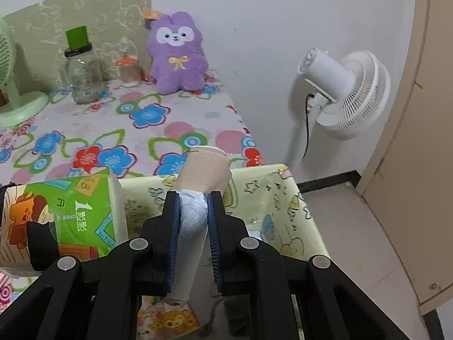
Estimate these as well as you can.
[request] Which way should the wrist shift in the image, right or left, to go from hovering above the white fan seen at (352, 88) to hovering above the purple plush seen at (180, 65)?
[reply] Left.
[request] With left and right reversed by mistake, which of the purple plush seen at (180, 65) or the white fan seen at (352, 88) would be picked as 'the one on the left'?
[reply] The white fan.
